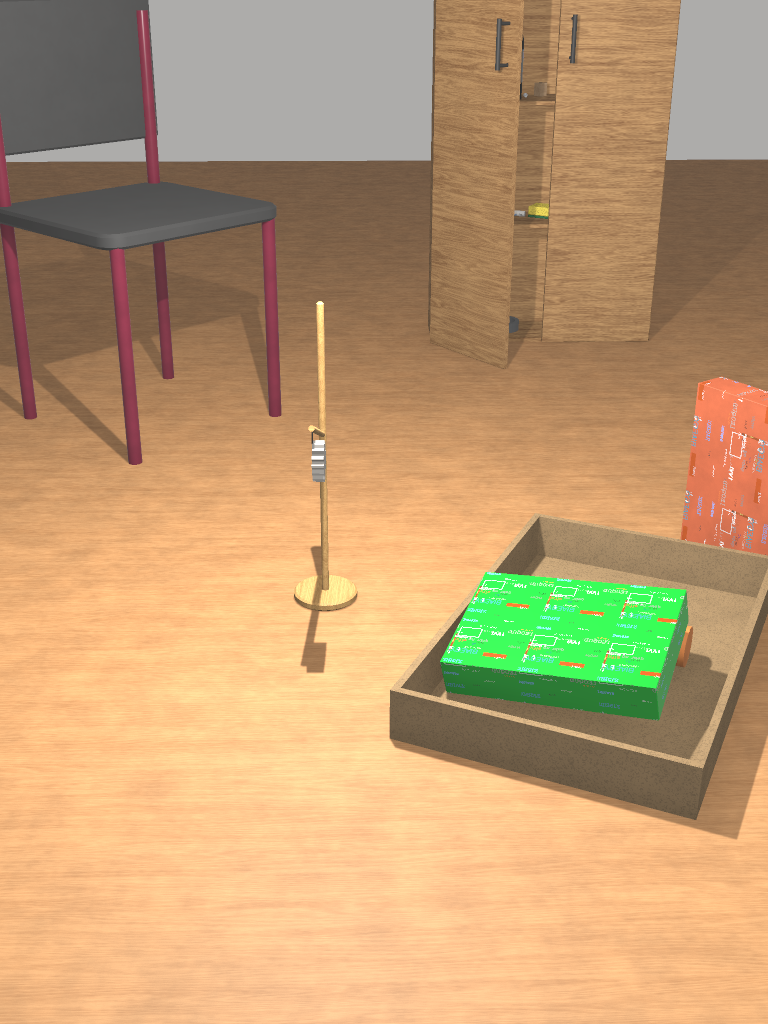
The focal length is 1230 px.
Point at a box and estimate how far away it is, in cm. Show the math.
Location: (568, 644)
Opposite edges: (458, 626), (677, 655)
Size in pixels = √((677 - 458)² + (655 - 626)²) = 221 px
Physical size ≈ 30.1 cm
Depth = focal length × physical size / size in pixels = 1230 × 30.1 / 221 = 167.5 cm
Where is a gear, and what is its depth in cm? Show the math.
Location: (318, 461)
Opposite edges: (319, 441), (319, 481)
Size in pixels = 481 - 441 = 40 px
Physical size ≈ 5.4 cm
Depth = focal length × physical size / size in pixels = 1230 × 5.4 / 40 = 166.1 cm
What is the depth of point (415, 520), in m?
2.231
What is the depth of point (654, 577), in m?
2.024
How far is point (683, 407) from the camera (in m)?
2.782
